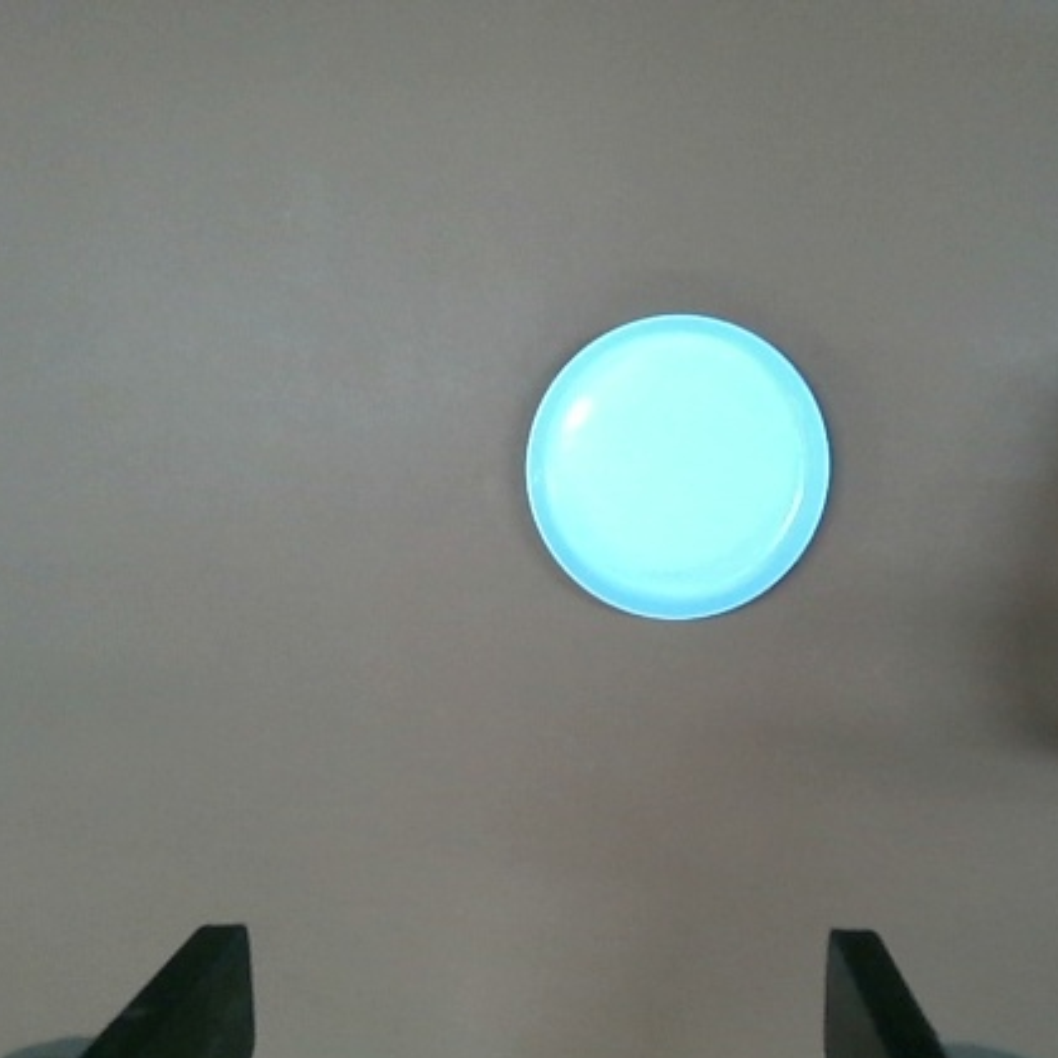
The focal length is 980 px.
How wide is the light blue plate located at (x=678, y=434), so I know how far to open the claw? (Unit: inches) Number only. 7.3
